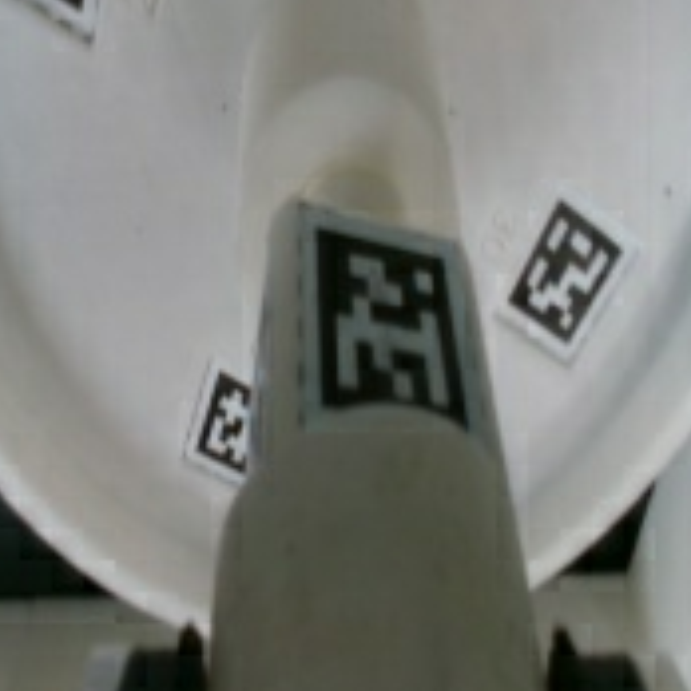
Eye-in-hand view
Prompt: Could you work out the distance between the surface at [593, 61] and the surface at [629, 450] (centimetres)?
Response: roughly 7 cm

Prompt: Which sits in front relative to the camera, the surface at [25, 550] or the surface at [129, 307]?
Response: It's the surface at [129, 307].

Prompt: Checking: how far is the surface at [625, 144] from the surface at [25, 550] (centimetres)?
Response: Estimated: 18 cm.

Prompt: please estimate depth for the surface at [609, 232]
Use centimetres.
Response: Depth: 15 cm.

